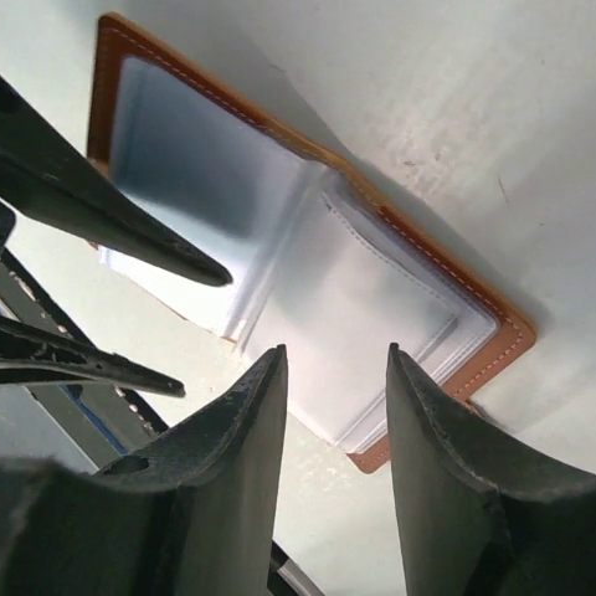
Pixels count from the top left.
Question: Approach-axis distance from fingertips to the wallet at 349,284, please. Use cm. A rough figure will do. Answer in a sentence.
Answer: The gripper's remaining advance to be level with the wallet at 349,284 is 3 cm.

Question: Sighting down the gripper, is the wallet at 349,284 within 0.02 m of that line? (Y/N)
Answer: Y

